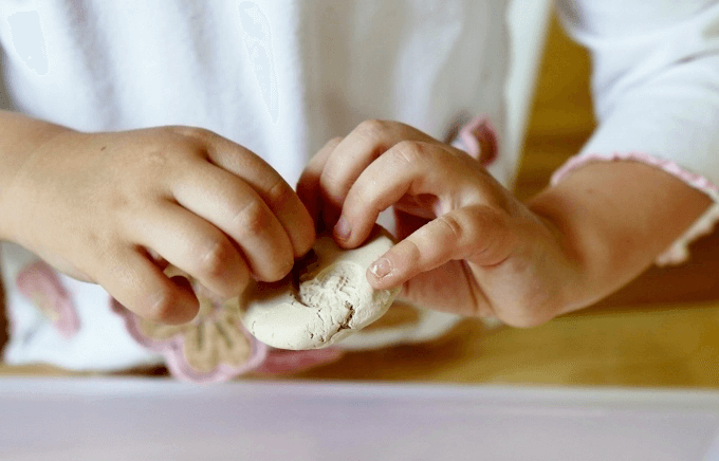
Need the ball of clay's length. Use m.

0.052 metres

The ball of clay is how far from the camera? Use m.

0.294 metres

